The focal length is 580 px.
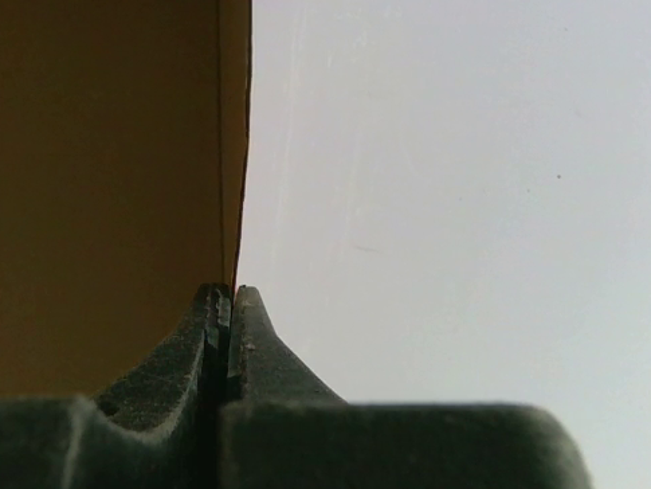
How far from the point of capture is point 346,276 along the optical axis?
1.889 feet

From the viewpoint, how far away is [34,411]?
3.1cm

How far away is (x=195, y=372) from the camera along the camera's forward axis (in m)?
0.086

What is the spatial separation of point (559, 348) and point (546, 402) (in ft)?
0.177

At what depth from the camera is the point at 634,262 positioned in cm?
57.1

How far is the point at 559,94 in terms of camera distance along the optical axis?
541mm

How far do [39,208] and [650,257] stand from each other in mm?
553

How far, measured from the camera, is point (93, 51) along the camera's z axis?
170mm

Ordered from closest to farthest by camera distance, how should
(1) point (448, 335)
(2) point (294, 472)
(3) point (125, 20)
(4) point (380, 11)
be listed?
1. (2) point (294, 472)
2. (3) point (125, 20)
3. (4) point (380, 11)
4. (1) point (448, 335)

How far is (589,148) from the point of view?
55.1 centimetres

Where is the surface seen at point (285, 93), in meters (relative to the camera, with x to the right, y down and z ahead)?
(-0.038, -0.141, 0.538)

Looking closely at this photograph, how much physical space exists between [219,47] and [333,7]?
0.391 m

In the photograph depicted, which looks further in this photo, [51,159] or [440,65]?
[440,65]

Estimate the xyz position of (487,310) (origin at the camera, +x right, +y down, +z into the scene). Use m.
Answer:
(0.151, 0.062, 0.576)

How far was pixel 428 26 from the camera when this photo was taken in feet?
1.743

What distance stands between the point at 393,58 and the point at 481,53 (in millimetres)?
77

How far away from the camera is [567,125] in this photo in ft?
1.792

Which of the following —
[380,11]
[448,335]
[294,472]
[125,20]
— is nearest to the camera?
[294,472]

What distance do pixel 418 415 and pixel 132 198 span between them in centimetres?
15.9

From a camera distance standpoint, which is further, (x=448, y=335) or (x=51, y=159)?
(x=448, y=335)

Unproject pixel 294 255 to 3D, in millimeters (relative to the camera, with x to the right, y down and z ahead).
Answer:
(-31, 11, 569)

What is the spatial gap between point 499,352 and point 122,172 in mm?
483

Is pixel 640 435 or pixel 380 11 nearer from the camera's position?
pixel 380 11
